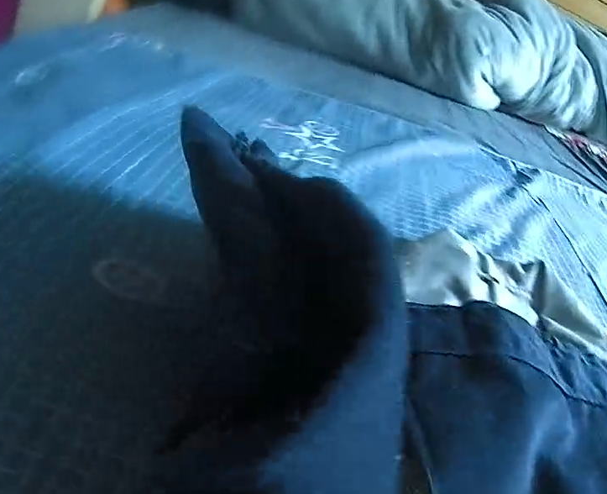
Input: Is the spot at <52, 245> nearer to the point the photo was taken from than the spot at <59, 5>? Yes or no?
Output: Yes
Input: Can you tell how far the spot at <34, 235> is from the camera?
Output: 0.306m
Input: How much farther than the spot at <95, 338> is the spot at <106, 68> from the camera?
Output: 0.377m
Input: Check the photo: how much farther is the spot at <151, 39> than the spot at <29, 255>?
Output: 0.514m
Input: distance the spot at <34, 235> and the spot at <151, 39>
Output: 0.608m
Input: Estimate the real-world distance between the spot at <29, 255> and the spot at <95, 338>.
Output: 0.083m
